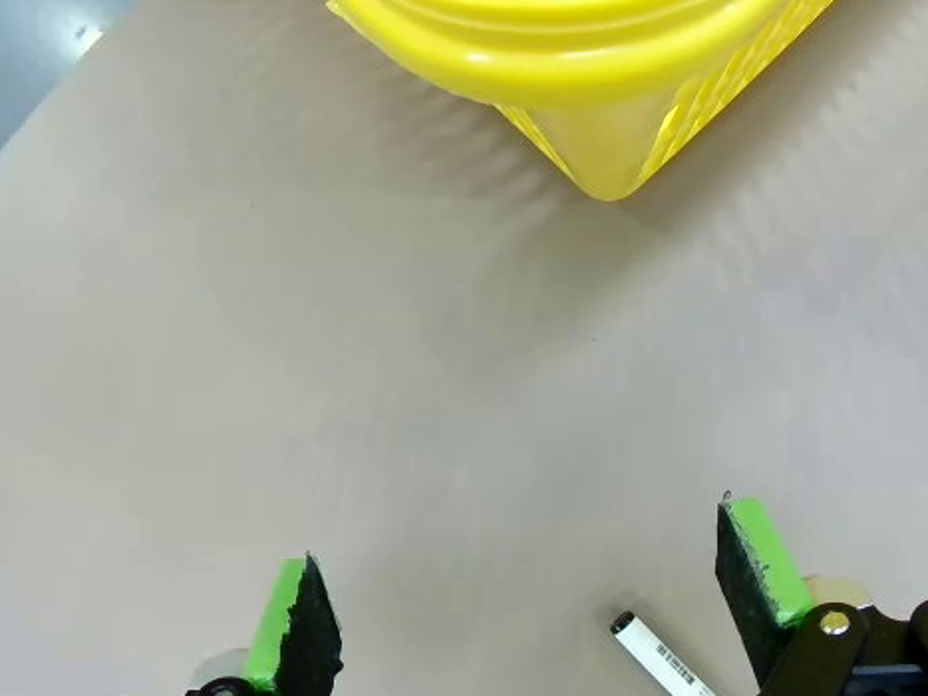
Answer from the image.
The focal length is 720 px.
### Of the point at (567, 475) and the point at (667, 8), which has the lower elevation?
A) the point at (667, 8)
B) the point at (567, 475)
B

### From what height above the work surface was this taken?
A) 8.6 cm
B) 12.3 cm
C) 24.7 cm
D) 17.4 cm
C

